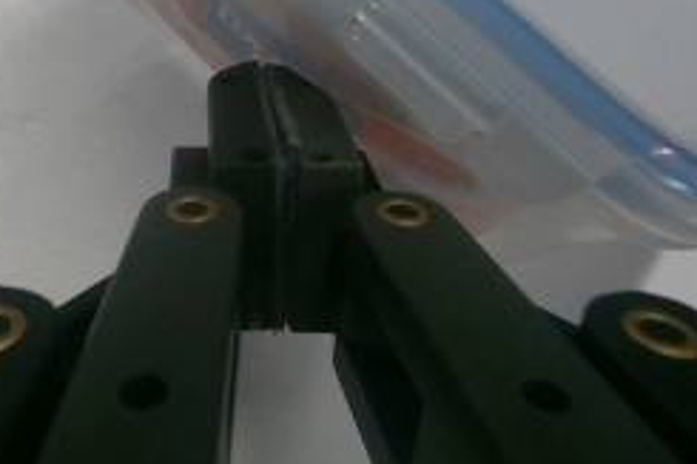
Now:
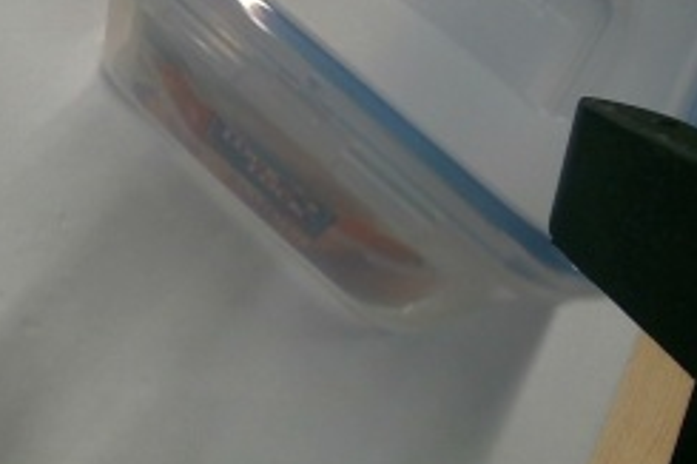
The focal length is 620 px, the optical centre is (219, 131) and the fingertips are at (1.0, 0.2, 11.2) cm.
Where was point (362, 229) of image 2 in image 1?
[392, 135]
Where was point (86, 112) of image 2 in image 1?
out of view
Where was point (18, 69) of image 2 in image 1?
out of view
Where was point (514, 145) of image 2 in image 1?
[631, 10]
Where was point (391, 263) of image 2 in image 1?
[432, 185]
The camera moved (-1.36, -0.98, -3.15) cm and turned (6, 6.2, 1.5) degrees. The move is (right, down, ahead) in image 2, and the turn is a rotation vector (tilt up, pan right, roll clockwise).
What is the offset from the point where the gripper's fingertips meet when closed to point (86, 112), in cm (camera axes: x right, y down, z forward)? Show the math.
In image 1: out of view, so can't triangulate
Depth ≈ 16.7 cm
Right of the camera = (x - centre x) · depth / focal length = (86 - 219) · 16.7 / 620 = -3.6 cm
Down from the camera = (y - centre y) · depth / focal length = (112 - 131) · 16.7 / 620 = -0.5 cm
Offset = (right, down, depth) - fingertips = (-3.6, -0.5, 16.7) - (1.0, 0.2, 11.2) = (-4.6, -0.7, 5.5) cm
Between the fingers? no
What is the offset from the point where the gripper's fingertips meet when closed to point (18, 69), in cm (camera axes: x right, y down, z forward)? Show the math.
In image 1: out of view, so can't triangulate
Depth ≈ 16.8 cm
Right of the camera = (x - centre x) · depth / focal length = (18 - 219) · 16.8 / 620 = -5.4 cm
Down from the camera = (y - centre y) · depth / focal length = (69 - 131) · 16.8 / 620 = -1.7 cm
Offset = (right, down, depth) - fingertips = (-5.4, -1.7, 16.8) - (1.0, 0.2, 11.2) = (-6.4, -1.9, 5.6) cm
Between the fingers? no
